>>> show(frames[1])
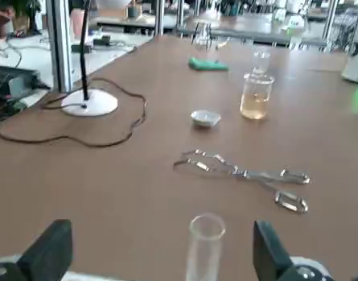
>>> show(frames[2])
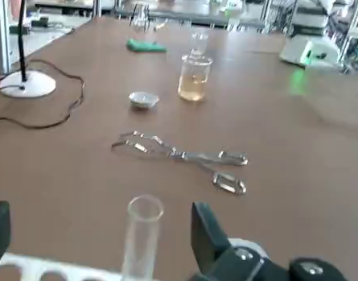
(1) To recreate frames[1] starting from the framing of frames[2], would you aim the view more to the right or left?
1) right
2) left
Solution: 2) left
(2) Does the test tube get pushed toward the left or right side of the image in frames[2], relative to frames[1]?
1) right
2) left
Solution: 2) left
